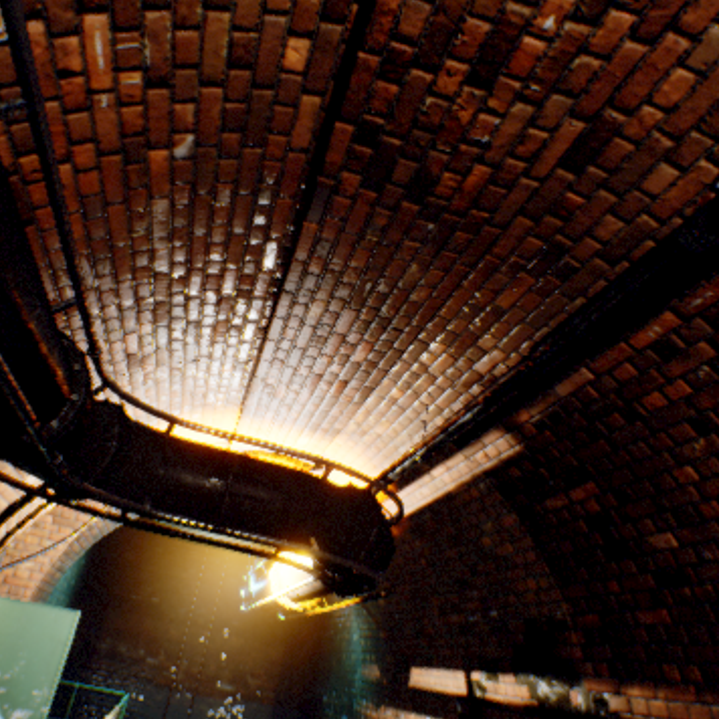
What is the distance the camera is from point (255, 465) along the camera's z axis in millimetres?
3642

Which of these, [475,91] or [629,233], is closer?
[475,91]

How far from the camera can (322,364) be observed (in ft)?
13.8

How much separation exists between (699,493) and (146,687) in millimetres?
11765

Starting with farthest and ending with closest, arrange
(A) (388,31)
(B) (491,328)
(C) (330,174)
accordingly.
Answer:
1. (B) (491,328)
2. (C) (330,174)
3. (A) (388,31)

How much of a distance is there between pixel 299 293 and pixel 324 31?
1.55m

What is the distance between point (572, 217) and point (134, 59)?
70.2 inches

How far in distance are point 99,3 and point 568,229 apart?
1950mm

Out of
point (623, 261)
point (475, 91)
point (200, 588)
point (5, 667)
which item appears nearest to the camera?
point (475, 91)

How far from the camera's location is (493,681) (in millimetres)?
5477

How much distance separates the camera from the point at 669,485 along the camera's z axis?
3.35 m

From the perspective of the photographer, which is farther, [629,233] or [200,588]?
[200,588]

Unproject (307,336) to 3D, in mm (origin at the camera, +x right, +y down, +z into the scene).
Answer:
(-320, -146, 3870)

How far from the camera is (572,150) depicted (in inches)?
95.6

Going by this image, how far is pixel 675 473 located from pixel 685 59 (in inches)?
79.4

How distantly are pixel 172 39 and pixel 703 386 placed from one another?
255 centimetres

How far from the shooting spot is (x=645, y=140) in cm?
230

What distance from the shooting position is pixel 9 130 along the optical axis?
2056mm

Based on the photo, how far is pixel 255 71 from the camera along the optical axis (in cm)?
221

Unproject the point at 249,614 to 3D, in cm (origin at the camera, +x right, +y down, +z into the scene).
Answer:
(-224, 508, 1298)

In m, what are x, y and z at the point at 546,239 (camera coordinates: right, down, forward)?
(0.80, -0.53, 2.85)

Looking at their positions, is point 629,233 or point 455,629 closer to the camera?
point 629,233

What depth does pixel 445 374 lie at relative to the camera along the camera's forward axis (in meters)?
4.11
